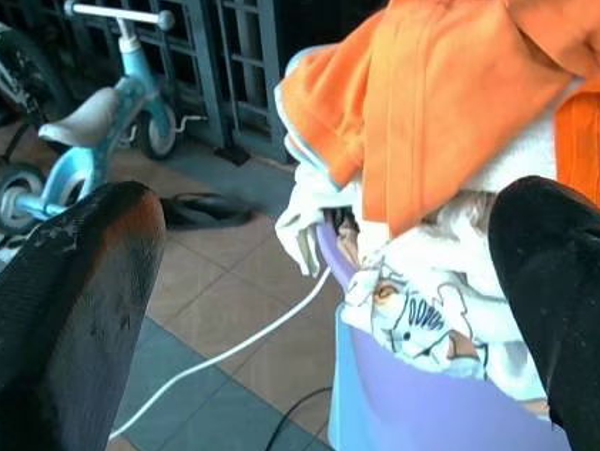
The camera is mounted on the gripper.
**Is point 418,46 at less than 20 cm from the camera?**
No.

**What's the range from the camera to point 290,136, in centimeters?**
Approximately 36.7 cm.

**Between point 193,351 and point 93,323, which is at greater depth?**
Point 193,351.

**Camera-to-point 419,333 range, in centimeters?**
Approximately 34.9 cm.

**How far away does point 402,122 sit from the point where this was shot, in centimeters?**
Approximately 31.2 cm.

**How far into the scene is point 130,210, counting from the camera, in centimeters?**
Approximately 8.8 cm.

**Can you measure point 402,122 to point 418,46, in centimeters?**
Approximately 4.1 cm.

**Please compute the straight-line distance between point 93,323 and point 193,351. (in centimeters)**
Approximately 103.1 cm.

